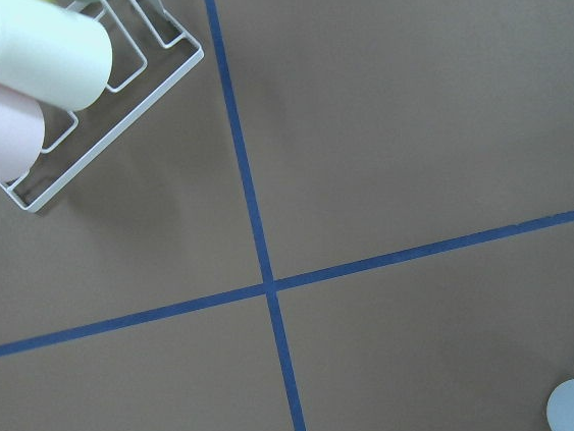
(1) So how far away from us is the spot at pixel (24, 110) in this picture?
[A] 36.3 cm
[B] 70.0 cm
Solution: [A]
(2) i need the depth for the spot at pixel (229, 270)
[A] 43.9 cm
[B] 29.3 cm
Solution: [A]
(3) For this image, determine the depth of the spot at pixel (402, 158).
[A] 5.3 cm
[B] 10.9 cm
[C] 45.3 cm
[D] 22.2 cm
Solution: [C]
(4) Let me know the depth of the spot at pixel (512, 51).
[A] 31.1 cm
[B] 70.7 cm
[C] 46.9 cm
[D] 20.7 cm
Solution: [C]
